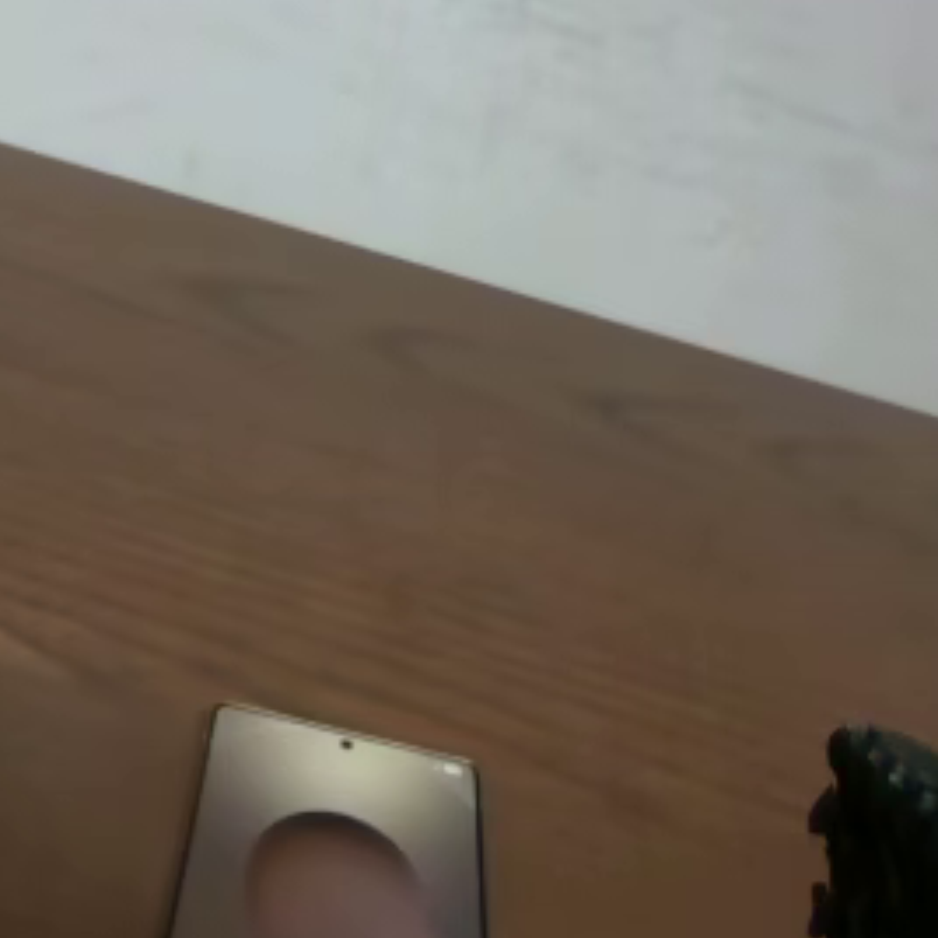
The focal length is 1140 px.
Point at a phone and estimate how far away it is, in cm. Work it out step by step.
Pixel: (327, 929)
Edge pixels: (183, 862), (481, 862)
Size in the image = 481 - 183 = 298 px
Physical size ~ 7.7 cm
Depth = focal length * physical size / size in the image = 1140 * 7.7 / 298 = 29.5 cm
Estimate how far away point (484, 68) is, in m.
0.57
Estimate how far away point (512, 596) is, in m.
0.40
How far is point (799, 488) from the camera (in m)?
0.54
